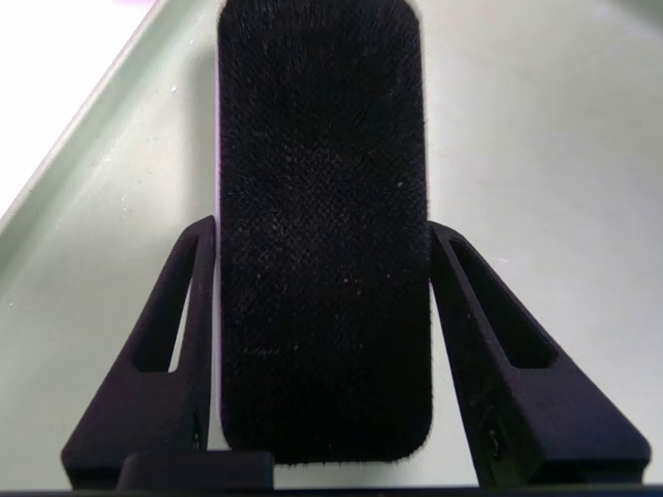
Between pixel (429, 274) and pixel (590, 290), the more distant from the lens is pixel (590, 290).
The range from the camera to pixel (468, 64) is 154 mm.
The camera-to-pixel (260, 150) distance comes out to 121 mm.
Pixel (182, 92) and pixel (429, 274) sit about 102 mm from each other.
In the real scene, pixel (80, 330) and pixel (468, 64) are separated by 159 mm, point to point.
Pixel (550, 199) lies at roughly 152 mm from the camera.
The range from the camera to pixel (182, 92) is 149 mm.
